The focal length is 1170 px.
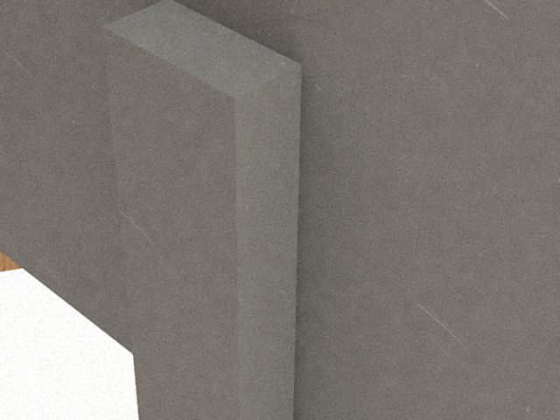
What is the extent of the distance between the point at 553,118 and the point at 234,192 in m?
0.095

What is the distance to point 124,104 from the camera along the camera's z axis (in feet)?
1.127

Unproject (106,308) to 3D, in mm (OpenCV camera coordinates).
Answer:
(-70, 40, 472)

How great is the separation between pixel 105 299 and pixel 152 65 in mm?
168

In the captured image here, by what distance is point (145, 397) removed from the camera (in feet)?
1.374

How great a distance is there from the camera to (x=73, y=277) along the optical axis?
48.2 centimetres

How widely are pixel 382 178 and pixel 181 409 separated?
0.131 meters

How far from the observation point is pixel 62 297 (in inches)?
19.61

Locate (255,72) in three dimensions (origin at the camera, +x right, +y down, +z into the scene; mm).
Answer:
(-6, -37, 314)

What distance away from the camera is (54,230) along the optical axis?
0.476 metres

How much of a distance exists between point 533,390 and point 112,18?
0.581 feet

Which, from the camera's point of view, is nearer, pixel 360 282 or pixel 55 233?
pixel 360 282

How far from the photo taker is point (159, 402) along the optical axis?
41.2 centimetres

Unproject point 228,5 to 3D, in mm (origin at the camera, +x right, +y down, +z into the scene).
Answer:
(-15, -58, 332)

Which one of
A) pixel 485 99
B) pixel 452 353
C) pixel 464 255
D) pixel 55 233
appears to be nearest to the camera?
pixel 485 99

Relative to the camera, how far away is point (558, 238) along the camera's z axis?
0.279 m

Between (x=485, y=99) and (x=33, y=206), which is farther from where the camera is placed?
(x=33, y=206)

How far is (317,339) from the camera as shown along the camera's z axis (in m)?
0.372

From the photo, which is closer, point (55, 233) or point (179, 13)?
point (179, 13)

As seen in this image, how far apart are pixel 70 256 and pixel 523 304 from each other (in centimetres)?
23.1

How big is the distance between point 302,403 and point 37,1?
166mm

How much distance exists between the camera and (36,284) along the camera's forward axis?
26.46 inches

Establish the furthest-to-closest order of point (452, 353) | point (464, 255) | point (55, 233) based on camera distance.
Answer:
point (55, 233) → point (452, 353) → point (464, 255)
